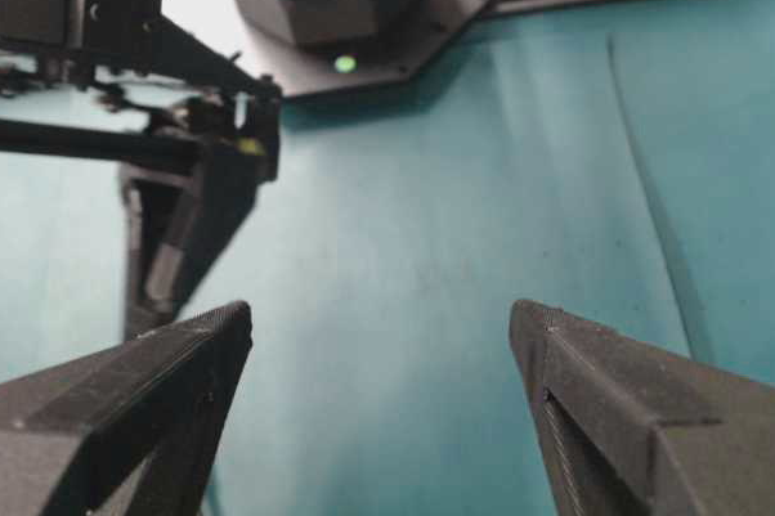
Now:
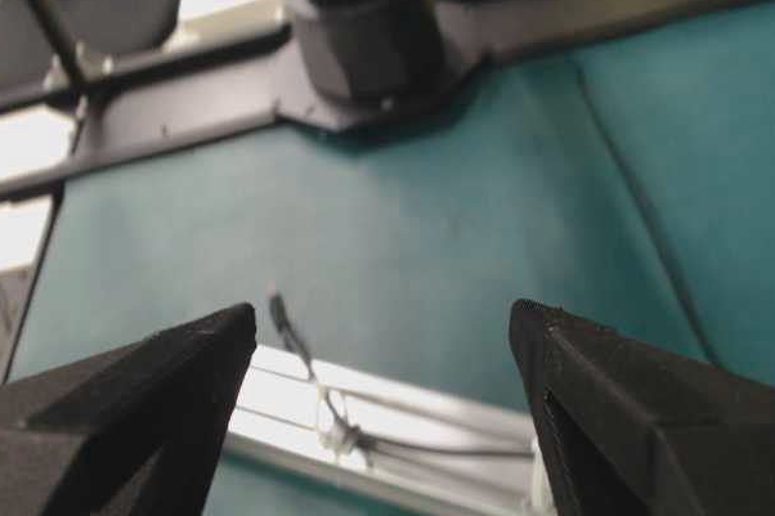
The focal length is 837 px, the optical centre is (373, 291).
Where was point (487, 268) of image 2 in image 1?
[460, 368]
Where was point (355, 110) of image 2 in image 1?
[299, 67]
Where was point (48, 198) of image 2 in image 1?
out of view
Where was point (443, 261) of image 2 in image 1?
[402, 345]
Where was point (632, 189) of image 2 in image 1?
[665, 266]
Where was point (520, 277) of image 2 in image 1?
[505, 392]
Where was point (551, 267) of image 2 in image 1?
hidden
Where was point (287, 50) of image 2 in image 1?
out of view
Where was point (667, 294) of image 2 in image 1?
hidden
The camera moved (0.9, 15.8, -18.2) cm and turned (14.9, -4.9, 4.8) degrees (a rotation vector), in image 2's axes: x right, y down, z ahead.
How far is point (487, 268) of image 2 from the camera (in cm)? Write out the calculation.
Match in image 1: (460, 368)
Lens distortion: small
Without the rotation = (460, 368) rotated by (-14.9, 4.9, -4.8) degrees = (557, 589)
Parallax in y = 589 - 268 = 321 px
Pixels from centre = 589 - 291 = 298 px
Depth = (focal length * move down - pixels from centre * move ahead) / parallax = (837 * 15.8 - 298 * (-18.2)) / 321 = (13224.6 - (-5423.6)) / 321 = 18648.2 / 321 = 58.1 cm
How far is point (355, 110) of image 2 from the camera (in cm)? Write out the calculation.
Match in image 1: (299, 67)
Lens distortion: small
Without the rotation = (299, 67) rotated by (-14.9, 4.9, -4.8) degrees = (364, 294)
Parallax in y = 294 - 110 = 184 px
Pixels from centre = 294 - 291 = 3 px
Depth = (focal length * move down - pixels from centre * move ahead) / parallax = (837 * 15.8 - 3 * (-18.2)) / 184 = (13224.6 - (-54.6)) / 184 = 13279.2 / 184 = 72.2 cm
